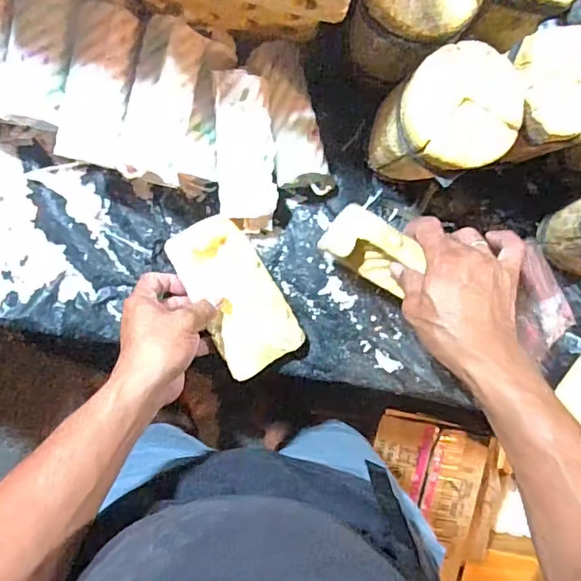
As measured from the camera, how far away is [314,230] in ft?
1.772

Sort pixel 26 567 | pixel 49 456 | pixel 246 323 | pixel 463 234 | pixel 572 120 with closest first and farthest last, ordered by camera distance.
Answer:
pixel 26 567, pixel 49 456, pixel 572 120, pixel 463 234, pixel 246 323

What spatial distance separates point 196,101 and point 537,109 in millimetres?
301

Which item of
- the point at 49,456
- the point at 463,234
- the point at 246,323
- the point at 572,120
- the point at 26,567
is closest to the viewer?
the point at 26,567

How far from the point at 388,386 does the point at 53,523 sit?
1.126 ft

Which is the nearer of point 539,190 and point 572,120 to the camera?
point 572,120

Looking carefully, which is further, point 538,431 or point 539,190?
point 539,190

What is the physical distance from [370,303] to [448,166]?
191 mm

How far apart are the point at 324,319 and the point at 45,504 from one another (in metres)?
0.307

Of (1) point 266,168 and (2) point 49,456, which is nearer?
(2) point 49,456

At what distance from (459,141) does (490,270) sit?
0.347ft

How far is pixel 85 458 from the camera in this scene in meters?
0.369

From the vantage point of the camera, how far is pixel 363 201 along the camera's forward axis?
538mm

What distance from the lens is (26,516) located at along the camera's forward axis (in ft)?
1.092

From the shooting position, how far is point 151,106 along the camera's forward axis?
455mm

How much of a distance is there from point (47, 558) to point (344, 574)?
20.0 cm

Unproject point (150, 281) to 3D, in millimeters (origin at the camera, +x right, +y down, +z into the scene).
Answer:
(-136, -9, 488)

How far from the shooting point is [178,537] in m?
0.291

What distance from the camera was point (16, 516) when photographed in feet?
1.081

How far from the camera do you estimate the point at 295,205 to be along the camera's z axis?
538mm

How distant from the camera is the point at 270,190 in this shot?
19.79 inches

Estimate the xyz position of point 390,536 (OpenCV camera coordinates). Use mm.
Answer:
(83, 204, 416)

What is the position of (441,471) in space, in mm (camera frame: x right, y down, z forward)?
(283, 339, 943)
